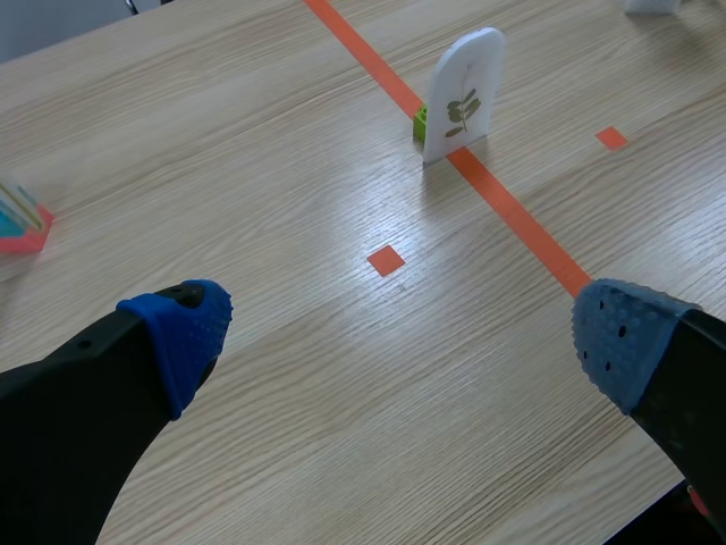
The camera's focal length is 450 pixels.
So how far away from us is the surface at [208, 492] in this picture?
The camera is 25.4 cm from the surface at [208, 492].
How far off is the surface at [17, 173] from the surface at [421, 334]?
I get 35.6 cm.
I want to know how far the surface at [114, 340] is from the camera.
7.6 cm.
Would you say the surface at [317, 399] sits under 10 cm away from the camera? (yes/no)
No.
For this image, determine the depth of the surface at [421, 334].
Estimated at 29.0 cm.
